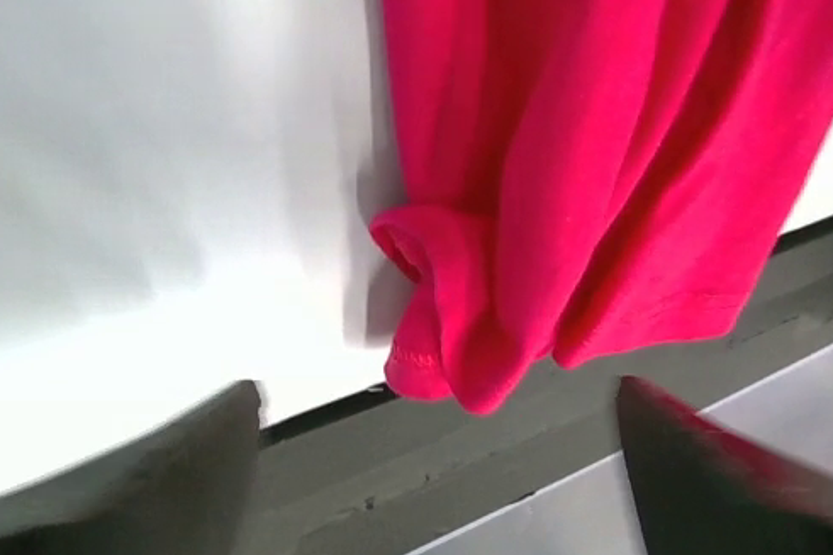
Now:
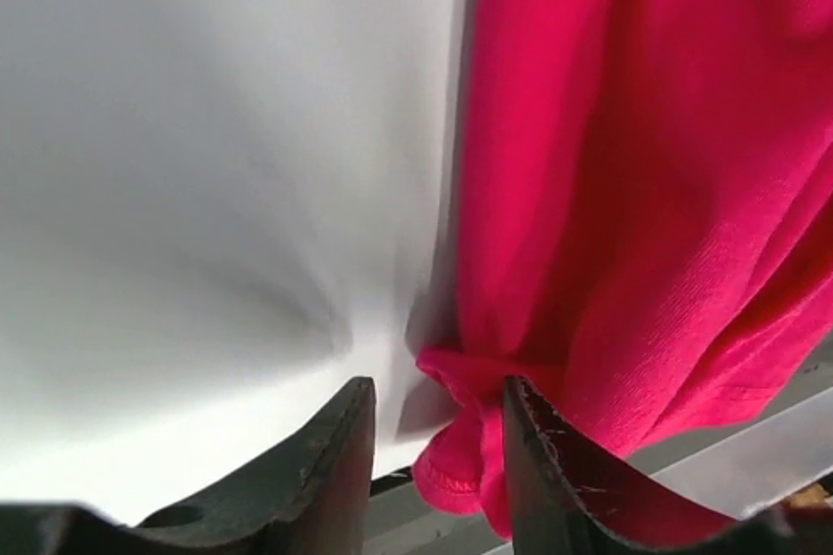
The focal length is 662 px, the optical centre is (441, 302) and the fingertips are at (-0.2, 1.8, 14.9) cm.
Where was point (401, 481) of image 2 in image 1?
[381, 398]
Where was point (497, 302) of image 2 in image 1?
[433, 144]
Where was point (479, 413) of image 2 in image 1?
[430, 264]
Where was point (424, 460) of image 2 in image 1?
[392, 347]
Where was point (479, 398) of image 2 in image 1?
[428, 248]
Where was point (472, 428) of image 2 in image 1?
[428, 291]
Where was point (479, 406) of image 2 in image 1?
[429, 257]
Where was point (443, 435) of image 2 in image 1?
[405, 314]
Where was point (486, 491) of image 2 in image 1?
[448, 359]
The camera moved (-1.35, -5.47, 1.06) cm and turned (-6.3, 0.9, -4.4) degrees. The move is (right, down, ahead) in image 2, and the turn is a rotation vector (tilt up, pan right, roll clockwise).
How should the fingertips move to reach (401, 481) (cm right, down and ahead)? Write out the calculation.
Match in image 1: (381, 398)
Lens distortion: small
Without the rotation = (381, 398) rotated by (6.3, -0.9, 4.4) degrees = (367, 319)
Parallax in y = 319 - 481 = -162 px
Pixels from centre = 319 - 302 = 17 px
Depth = (focal length × move down - pixels from centre × move ahead) / parallax = (662 × (-5.47) - 17 × 1.06) / (-162) = (-3621.14 - 18.02) / (-162) = -3639.16 / (-162) = 22.5 cm
Right of the camera = (x - centre x) × depth / focal length = (401 - 441) × 22.5 / 662 = -1.4 cm
Down from the camera = (y - centre y) × depth / focal length = (481 - 302) × 22.5 / 662 = 6.1 cm
Offset = (right, down, depth) - fingertips = (-1.4, 6.1, 22.5) - (-0.2, 1.8, 14.9) = (-1.2, 4.3, 7.6) cm
Between the fingers? no
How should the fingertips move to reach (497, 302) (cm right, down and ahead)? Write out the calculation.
Match in image 1: (433, 144)
Lens distortion: small
Without the rotation = (433, 144) rotated by (6.3, -0.9, 4.4) degrees = (438, 64)
Parallax in y = 64 - 302 = -238 px
Pixels from centre = 64 - 302 = -238 px
Depth = (focal length × move down - pixels from centre × move ahead) / parallax = (662 × (-5.47) - (-238) × 1.06) / (-238) = (-3621.14 - (-252.28)) / (-238) = -3368.86 / (-238) = 14.2 cm
Right of the camera = (x - centre x) × depth / focal length = (497 - 441) × 14.2 / 662 = 1.2 cm
Down from the camera = (y - centre y) × depth / focal length = (302 - 302) × 14.2 / 662 = 0.0 cm
Offset = (right, down, depth) - fingertips = (1.2, 0.0, 14.2) - (-0.2, 1.8, 14.9) = (1.4, -1.8, -0.7) cm
Between the fingers? maybe
